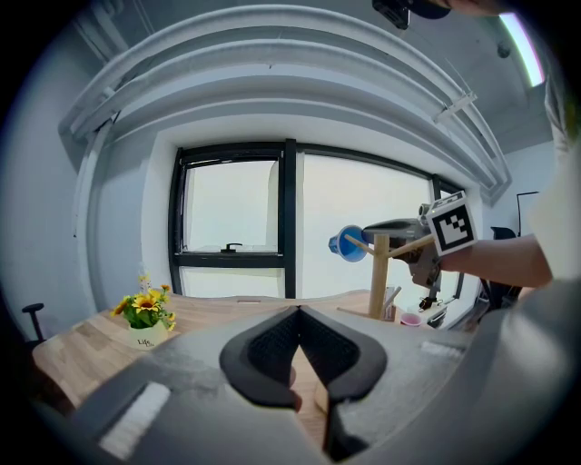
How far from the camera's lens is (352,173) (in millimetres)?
1049

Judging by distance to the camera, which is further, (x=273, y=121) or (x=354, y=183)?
(x=354, y=183)

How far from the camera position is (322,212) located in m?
1.036

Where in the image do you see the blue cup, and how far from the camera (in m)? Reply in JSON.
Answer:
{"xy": [349, 243], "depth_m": 0.262}

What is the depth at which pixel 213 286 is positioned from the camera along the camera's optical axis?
0.940m

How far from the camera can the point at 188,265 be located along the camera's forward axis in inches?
34.87

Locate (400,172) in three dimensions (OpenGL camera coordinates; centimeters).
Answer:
(107.4, 64.3, -109.7)

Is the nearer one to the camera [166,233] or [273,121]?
[273,121]

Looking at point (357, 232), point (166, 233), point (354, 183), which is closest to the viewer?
point (357, 232)

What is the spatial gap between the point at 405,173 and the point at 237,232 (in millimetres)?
1683

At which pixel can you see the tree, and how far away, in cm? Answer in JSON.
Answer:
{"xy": [379, 274], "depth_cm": 17.0}

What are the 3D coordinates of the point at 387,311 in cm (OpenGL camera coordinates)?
(36.6, -29.9, -43.6)

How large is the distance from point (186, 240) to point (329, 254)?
3.775ft

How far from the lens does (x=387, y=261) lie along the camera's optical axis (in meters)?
0.167

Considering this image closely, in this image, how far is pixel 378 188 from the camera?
1076 mm

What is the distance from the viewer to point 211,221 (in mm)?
959

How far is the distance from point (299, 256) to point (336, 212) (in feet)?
1.489

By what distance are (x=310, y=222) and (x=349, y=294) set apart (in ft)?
1.867

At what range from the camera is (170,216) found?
2.690 feet
